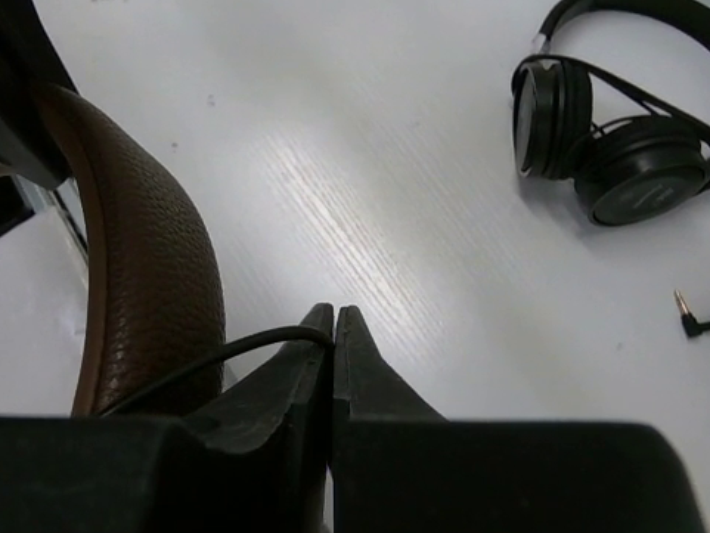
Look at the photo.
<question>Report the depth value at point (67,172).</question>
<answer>6.0 in</answer>
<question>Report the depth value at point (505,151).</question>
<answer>14.6 in</answer>
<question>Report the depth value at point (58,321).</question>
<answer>14.2 in</answer>
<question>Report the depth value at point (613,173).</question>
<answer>11.9 in</answer>
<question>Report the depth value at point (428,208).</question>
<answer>14.4 in</answer>
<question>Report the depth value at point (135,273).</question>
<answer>4.4 in</answer>
